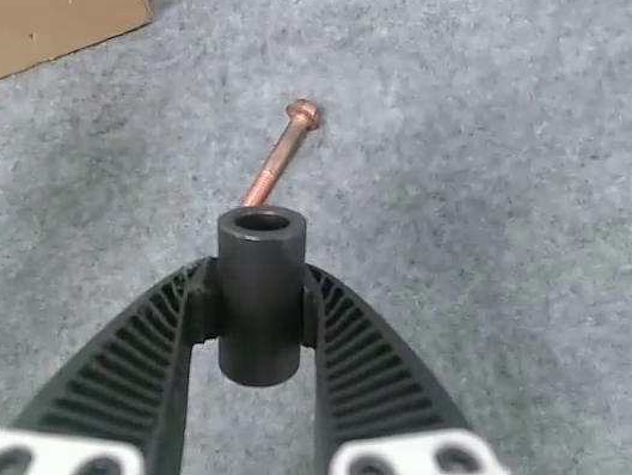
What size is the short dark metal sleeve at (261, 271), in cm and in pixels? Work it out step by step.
Actual size ≈ 4.2 cm
Endpoints: (261, 206), (261, 385)
Size in the image = 385 − 206 = 179 px
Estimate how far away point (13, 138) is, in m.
0.318
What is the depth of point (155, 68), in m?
0.329
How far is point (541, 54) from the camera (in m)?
0.310
